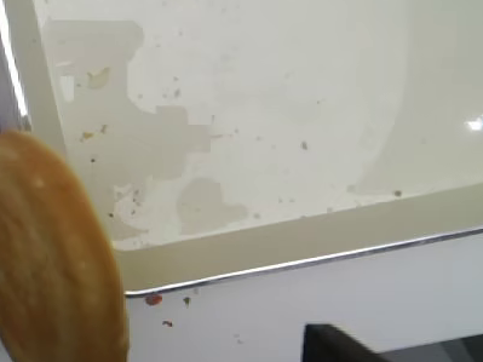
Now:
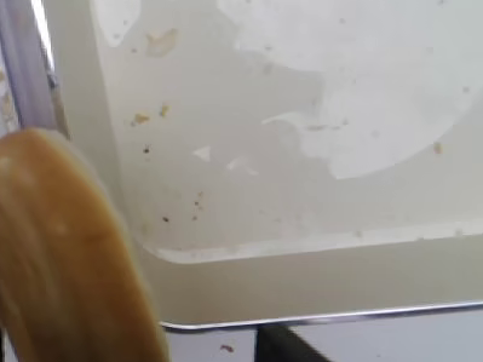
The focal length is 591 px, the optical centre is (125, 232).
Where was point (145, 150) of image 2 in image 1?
[92, 160]
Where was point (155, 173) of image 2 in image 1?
[100, 178]
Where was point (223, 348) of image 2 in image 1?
[164, 323]
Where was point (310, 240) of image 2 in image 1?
[223, 224]
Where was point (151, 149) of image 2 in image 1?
[97, 159]
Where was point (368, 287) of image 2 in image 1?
[268, 252]
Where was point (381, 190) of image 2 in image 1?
[270, 181]
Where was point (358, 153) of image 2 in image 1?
[249, 153]
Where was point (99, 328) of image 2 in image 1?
[71, 246]
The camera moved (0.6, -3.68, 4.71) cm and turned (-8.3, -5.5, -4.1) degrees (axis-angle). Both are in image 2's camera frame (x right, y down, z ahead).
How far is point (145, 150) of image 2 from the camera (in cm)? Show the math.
Same point in image 1: (92, 160)
Lens distortion: small
Corrected for the turn = (92, 160) rotated by (8.3, 5.5, 4.1) degrees = (157, 71)
Disparity in y = 71 - 150 = -79 px
Pixels from centre = 71 - 232 = -161 px
Depth = (focal length * move down - pixels from centre * move ahead) / disparity = (591 * (-3.68) - (-161) * 4.71) / (-79) = (-2174.88 - (-758.31)) / (-79) = -1416.57 / (-79) = 17.9 cm
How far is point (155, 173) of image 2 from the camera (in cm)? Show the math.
Same point in image 1: (100, 178)
Lens distortion: small
Corrected for the turn = (100, 178) rotated by (8.3, 5.5, 4.1) degrees = (164, 90)
Disparity in y = 90 - 173 = -83 px
Pixels from centre = 90 - 232 = -142 px
Depth = (focal length * move down - pixels from centre * move ahead) / disparity = (591 * (-3.68) - (-142) * 4.71) / (-83) = (-2174.88 - (-668.82)) / (-83) = -1506.06 / (-83) = 18.1 cm
